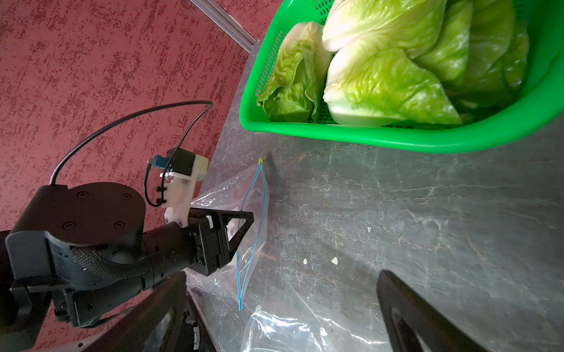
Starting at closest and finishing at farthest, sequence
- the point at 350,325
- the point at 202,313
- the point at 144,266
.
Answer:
the point at 144,266 → the point at 350,325 → the point at 202,313

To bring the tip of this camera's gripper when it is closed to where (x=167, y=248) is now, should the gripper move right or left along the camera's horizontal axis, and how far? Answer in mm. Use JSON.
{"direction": "left", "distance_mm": 126}

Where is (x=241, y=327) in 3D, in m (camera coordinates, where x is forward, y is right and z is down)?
(0.341, -0.063, 0.250)

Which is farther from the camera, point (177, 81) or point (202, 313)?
point (177, 81)

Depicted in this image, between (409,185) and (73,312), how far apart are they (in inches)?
13.51

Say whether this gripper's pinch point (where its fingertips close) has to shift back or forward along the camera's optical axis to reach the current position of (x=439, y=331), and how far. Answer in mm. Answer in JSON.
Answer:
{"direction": "back", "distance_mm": 32}

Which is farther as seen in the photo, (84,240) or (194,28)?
(194,28)

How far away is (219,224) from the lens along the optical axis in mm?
254

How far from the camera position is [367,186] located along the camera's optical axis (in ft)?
0.844

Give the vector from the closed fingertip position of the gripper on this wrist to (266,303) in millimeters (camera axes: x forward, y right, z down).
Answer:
(223, -20, 146)

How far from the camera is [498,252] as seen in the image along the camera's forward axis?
6.41 inches

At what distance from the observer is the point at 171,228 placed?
0.245 metres

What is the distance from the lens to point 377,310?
0.689 ft

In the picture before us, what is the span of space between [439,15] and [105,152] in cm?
68.4

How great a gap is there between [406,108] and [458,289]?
6.10 inches

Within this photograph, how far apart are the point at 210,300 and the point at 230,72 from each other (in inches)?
25.67

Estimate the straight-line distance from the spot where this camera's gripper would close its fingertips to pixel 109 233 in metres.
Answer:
0.137

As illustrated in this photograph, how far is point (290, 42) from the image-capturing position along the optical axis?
0.319m

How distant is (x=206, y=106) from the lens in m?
0.665

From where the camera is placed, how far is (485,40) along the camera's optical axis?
0.157 meters

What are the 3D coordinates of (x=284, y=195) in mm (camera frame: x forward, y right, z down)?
(360, 12, 39)

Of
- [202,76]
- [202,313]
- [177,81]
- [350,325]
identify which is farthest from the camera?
[202,76]

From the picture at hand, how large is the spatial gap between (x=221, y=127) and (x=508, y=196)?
2.282 ft

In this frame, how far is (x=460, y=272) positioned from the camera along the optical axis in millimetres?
175

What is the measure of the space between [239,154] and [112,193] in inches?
14.38

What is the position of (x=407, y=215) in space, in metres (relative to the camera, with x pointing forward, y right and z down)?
(0.215, 0.141, 0.044)

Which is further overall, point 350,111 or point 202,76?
point 202,76
